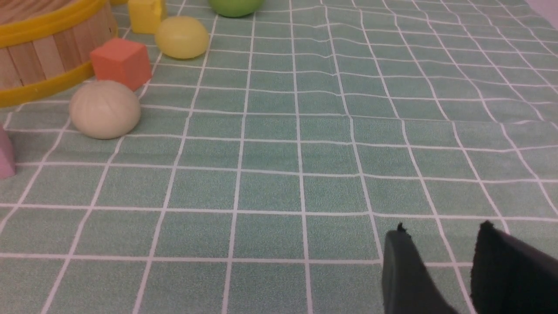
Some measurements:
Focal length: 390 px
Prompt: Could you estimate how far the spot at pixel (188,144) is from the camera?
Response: 32.5 cm

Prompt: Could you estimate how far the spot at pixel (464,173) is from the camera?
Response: 31.3 cm

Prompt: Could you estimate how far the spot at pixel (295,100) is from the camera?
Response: 37.6 cm

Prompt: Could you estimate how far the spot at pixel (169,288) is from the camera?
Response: 23.1 cm

